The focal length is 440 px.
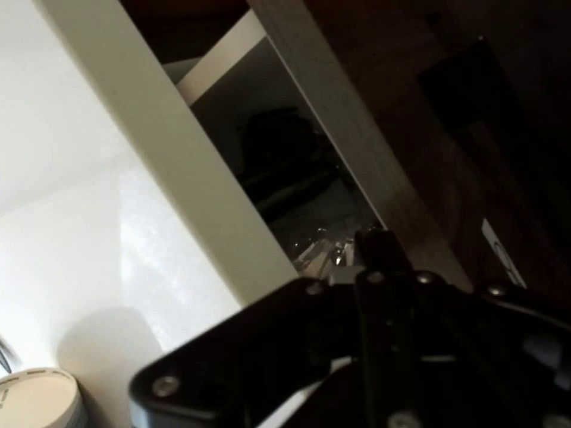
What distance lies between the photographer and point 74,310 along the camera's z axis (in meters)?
0.246

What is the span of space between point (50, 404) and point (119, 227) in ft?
0.472

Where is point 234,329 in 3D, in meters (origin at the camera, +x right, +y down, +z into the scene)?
(-0.012, 0.027, 0.103)

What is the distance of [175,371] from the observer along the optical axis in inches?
3.51

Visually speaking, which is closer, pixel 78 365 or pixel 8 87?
pixel 8 87

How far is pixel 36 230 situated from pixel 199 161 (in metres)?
0.108

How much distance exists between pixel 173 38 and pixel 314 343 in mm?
166

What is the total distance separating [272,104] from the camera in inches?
11.15

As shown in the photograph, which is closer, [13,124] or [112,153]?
[112,153]

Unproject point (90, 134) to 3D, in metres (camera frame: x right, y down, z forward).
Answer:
(-0.076, -0.031, 0.173)

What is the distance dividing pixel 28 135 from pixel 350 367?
6.92 inches

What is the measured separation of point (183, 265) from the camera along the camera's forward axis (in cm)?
18.0

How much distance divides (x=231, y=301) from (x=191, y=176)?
53 millimetres

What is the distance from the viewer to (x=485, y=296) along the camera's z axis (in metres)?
0.118

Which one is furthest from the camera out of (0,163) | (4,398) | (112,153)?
(4,398)

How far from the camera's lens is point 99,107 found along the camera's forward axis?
0.163m

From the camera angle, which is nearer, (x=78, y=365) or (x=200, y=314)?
(x=200, y=314)

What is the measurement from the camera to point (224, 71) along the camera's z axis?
0.225m

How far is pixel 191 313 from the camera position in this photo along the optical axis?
0.192m

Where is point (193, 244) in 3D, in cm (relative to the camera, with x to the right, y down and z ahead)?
(-3.6, 1.2, 17.1)

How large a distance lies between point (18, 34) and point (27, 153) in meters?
0.055

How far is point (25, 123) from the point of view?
192 mm

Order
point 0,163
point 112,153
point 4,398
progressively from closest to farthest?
point 112,153
point 0,163
point 4,398
